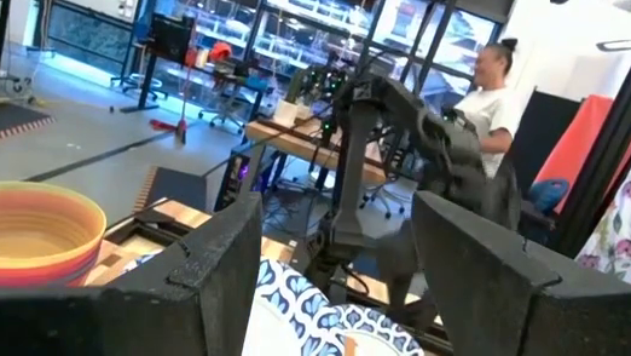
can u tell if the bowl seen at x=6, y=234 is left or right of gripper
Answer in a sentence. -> To line up with the bowl seen at x=6, y=234, the gripper must shift left.
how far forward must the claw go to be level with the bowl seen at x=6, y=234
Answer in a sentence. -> Along where the gripper points, the separation between its tips and the bowl seen at x=6, y=234 is 18.4 cm.
